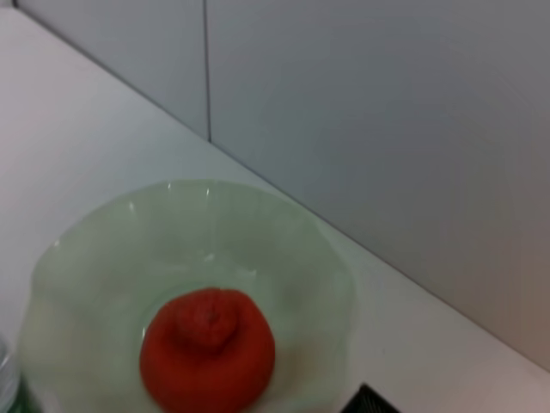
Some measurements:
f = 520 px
### So how far away from us is point [444, 32] in this picture?
314 mm

### Is it more than 500 mm from the camera to point [467, 101]? (yes/no)
No

### which one is more distant point [137, 46] or point [305, 99]
Point [137, 46]

### Please compare point [321, 227] and point [375, 88] and say which is nearer to the camera.
Point [375, 88]

### Please tell me the depth of point [450, 307] as seen from the camera.
414 mm

